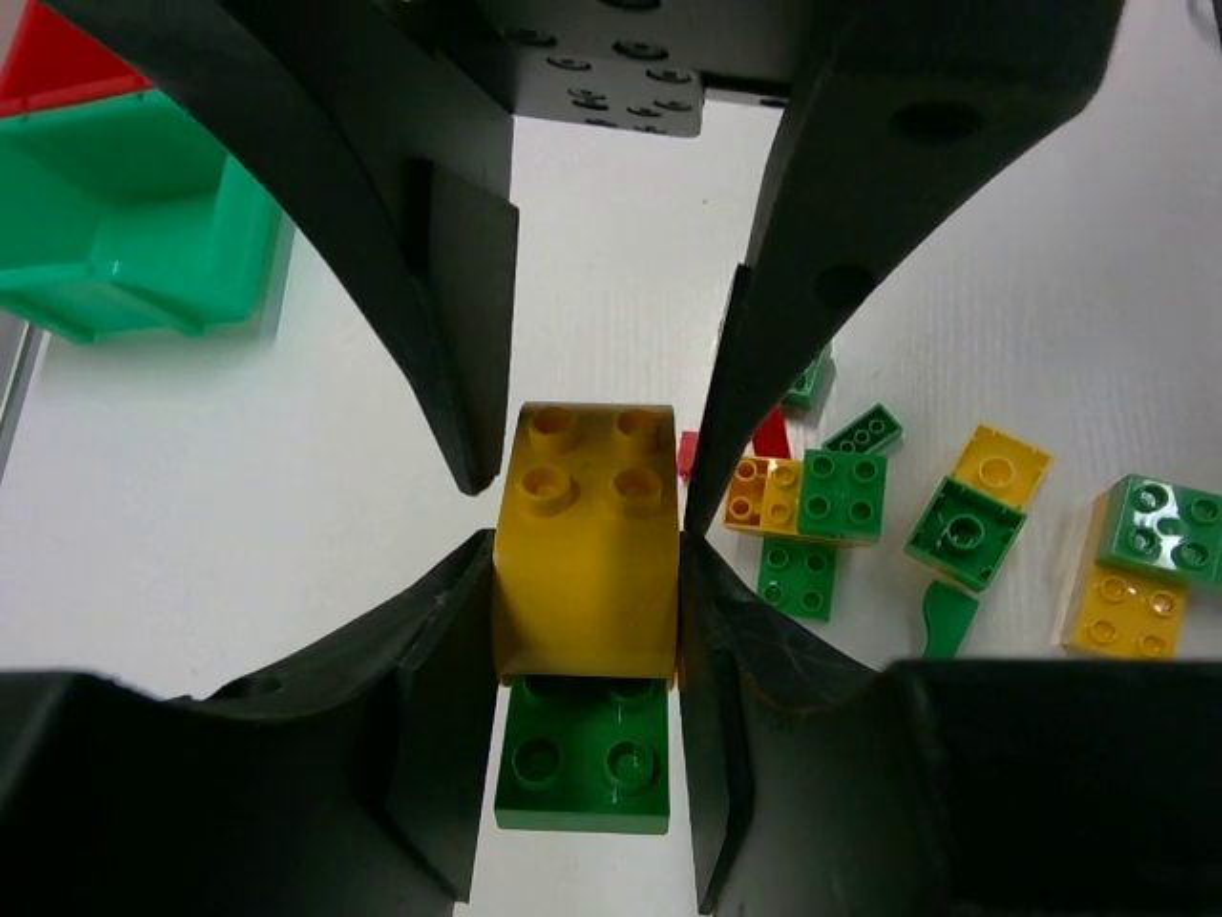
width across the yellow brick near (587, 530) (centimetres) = 3
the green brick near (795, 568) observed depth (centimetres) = 32
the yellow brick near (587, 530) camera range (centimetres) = 13
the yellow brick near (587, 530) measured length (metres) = 0.05
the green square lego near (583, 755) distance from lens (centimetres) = 14
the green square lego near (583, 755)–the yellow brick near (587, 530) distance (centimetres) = 4
